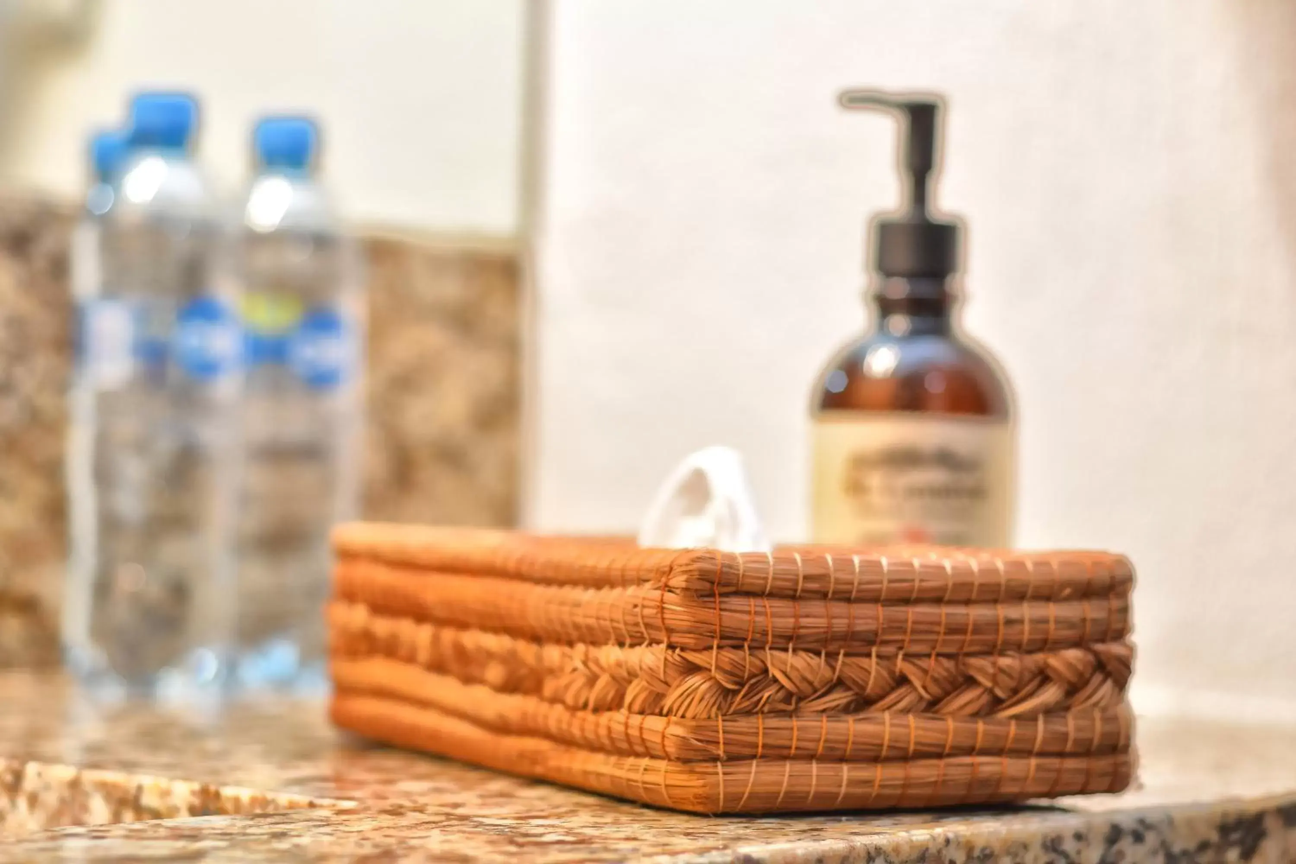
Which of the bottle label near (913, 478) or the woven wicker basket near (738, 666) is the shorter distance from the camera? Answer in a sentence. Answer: Measured from the camera, the closer of the bottle label near (913, 478) and the woven wicker basket near (738, 666) is the woven wicker basket.
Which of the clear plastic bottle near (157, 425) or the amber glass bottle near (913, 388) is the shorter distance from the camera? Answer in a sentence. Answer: Measured from the camera, the closer of the clear plastic bottle near (157, 425) and the amber glass bottle near (913, 388) is the amber glass bottle.
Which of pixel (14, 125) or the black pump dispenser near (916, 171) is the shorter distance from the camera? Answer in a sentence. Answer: Measured from the camera, the closer of pixel (14, 125) and the black pump dispenser near (916, 171) is the black pump dispenser near (916, 171).
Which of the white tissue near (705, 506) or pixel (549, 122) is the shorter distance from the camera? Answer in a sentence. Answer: Measured from the camera, the closer of the white tissue near (705, 506) and pixel (549, 122) is the white tissue near (705, 506).
